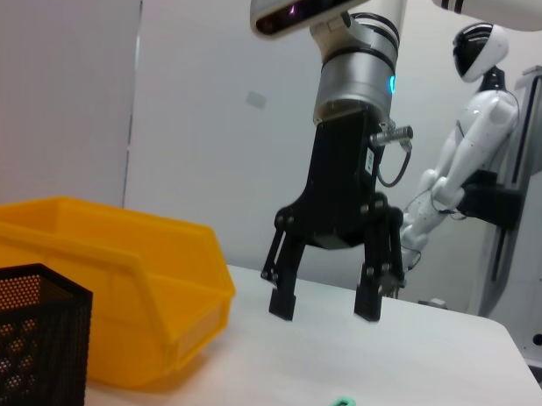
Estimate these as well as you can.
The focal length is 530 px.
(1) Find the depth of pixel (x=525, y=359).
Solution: 193.2 cm
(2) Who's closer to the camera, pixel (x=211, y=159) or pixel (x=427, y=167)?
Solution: pixel (x=211, y=159)
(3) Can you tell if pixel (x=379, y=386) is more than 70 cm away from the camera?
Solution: nope
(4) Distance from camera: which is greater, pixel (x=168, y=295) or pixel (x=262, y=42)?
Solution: pixel (x=262, y=42)
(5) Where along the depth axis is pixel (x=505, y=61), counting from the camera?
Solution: 232.8 cm
